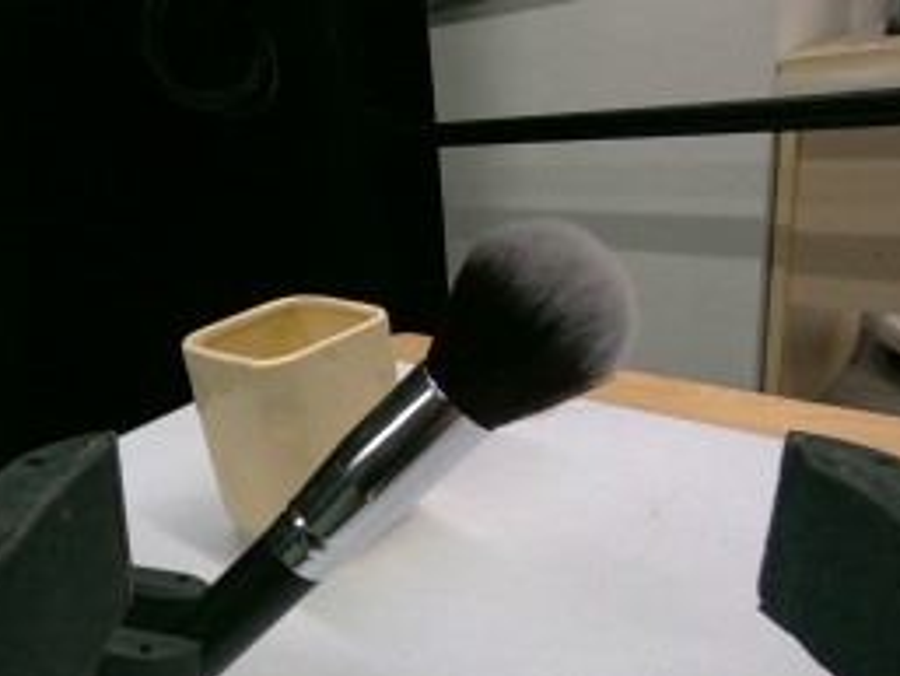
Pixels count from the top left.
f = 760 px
**Question:** If you guide a person sharing the camera's view toward the cup by clock directions, with 12 straight ahead, is it closer to 9 o'clock or 3 o'clock?
**Answer:** 9 o'clock

**Question:** Tapping the cup on its right edge sends it which way, away from the centre or toward the centre of the image?
**Answer:** away from the centre

